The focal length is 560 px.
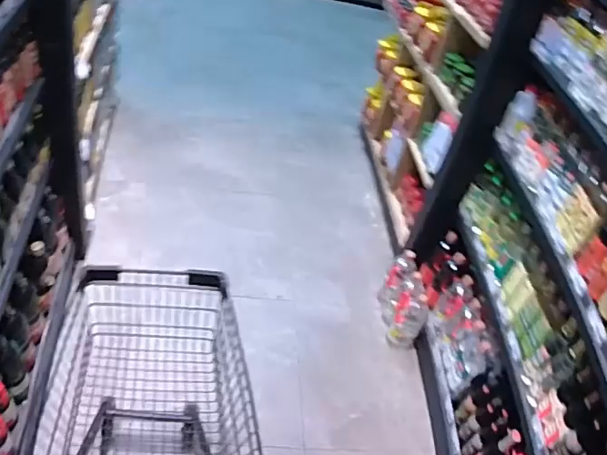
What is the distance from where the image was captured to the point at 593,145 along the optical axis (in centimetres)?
132.3

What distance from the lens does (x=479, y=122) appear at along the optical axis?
1870mm

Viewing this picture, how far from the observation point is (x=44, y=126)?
156.0 cm

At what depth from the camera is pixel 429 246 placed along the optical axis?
2.21 meters

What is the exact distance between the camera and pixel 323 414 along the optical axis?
1.81 m

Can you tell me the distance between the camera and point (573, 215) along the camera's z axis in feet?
4.46

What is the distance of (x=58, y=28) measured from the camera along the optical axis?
1491 millimetres

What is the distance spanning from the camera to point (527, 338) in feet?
4.98

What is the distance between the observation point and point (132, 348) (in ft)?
4.44
